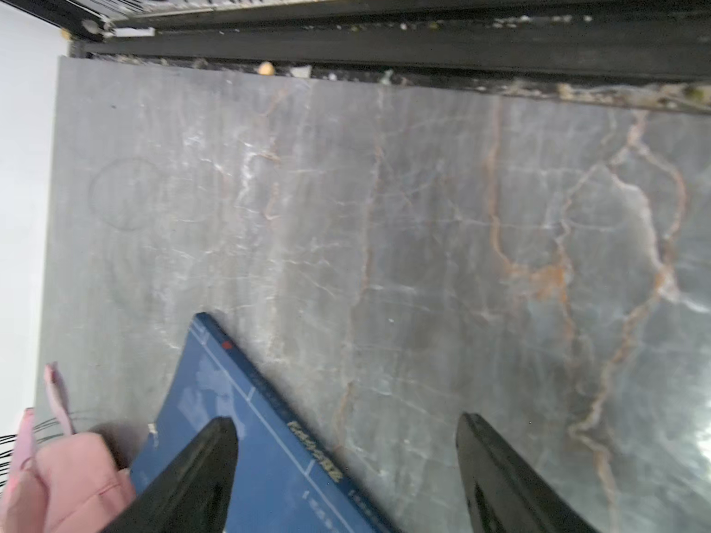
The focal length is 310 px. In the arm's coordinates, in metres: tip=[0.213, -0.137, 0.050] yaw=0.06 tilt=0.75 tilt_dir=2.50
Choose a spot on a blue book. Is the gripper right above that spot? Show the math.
Blue book: at (291, 491)
Spot straight below the gripper: (404, 379)
Offset right in the image ≈ -0.056 m
Offset up in the image ≈ -0.062 m
Image right, in the arm's axes = (cos(yaw), sin(yaw)) = (cos(0.06), sin(0.06)) = (0.998, 0.060)
Image up, in the arm's axes = (-sin(yaw), cos(yaw)) = (-0.060, 0.998)
Move = offset right × image right + offset up × image up = -0.056 × (0.998, 0.060) + (-0.062) × (-0.060, 0.998) = (-0.052, -0.065) m
New position = tip + move = (0.213, -0.137) + (-0.052, -0.065) = (0.161, -0.202) m
Distance to move = √((-0.052)² + (-0.065)²) = 0.083 m
Lined up (within 0.02 m)? 0.083 ≥ 0.02, so no
